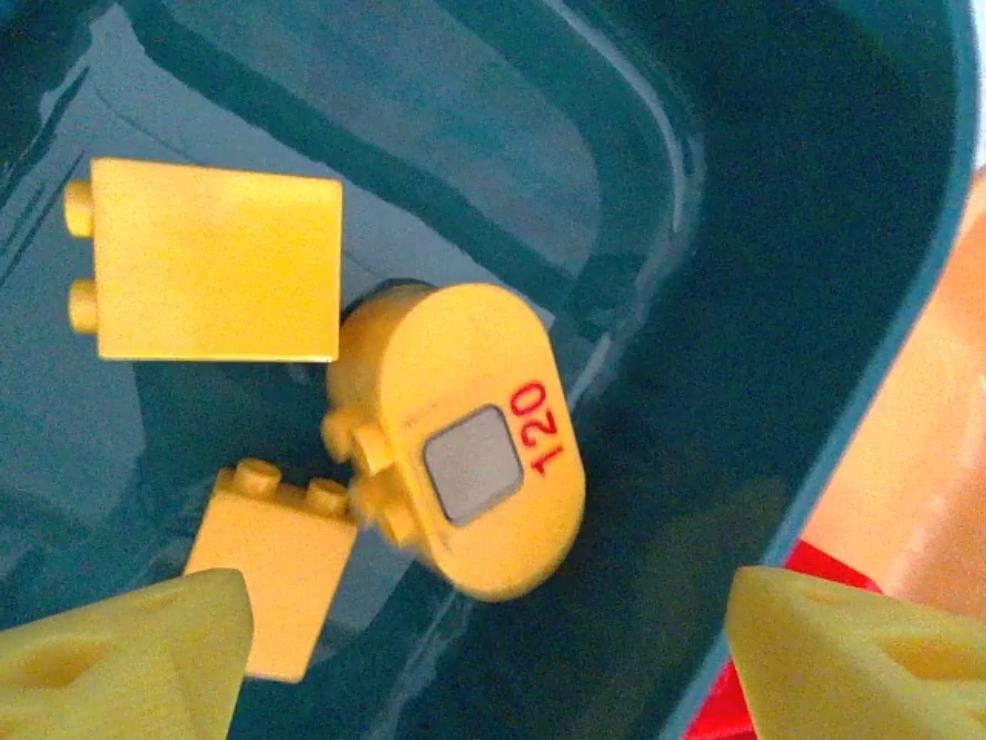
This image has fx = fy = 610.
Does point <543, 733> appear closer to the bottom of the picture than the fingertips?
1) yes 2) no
1
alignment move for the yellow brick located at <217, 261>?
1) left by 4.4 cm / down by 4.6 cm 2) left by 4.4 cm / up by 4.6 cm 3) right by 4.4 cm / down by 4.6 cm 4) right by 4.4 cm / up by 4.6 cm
2
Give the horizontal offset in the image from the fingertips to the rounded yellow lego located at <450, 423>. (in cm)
left by 0.7 cm
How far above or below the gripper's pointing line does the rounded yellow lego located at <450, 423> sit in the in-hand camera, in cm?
up by 1.4 cm
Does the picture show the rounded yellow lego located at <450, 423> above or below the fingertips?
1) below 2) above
2
